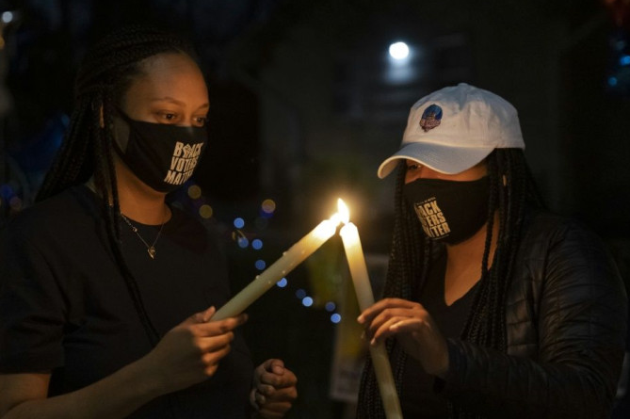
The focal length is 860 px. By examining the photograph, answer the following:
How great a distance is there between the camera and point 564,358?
8.06 ft

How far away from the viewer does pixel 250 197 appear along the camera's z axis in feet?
30.4

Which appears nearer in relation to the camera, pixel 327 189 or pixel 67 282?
pixel 67 282

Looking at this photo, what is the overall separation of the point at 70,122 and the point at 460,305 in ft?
4.57

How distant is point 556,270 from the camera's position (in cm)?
264

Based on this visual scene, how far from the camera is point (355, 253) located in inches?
82.5

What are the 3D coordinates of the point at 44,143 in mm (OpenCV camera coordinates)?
(-2661, -649, 8453)

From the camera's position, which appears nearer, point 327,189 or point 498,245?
point 498,245

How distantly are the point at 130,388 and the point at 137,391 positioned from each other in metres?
0.02

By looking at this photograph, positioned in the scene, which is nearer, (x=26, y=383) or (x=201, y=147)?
(x=26, y=383)

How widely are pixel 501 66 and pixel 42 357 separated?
5212mm

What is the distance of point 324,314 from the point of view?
6.02m

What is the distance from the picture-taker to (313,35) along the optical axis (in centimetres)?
1005

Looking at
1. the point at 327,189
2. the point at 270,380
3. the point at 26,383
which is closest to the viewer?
the point at 26,383

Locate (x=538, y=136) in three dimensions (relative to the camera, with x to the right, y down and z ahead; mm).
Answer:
(1611, -523, 6225)

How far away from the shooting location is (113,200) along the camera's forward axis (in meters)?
2.51

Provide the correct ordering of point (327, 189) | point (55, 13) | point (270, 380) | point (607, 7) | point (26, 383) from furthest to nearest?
point (55, 13), point (327, 189), point (607, 7), point (270, 380), point (26, 383)

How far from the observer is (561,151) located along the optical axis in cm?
590

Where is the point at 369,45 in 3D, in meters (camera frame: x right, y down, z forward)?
(0.57, -1.70, 8.93)

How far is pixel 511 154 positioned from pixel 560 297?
0.58m

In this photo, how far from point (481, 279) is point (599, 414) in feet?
1.90

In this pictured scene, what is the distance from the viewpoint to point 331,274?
583cm

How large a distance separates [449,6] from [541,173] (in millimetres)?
2457
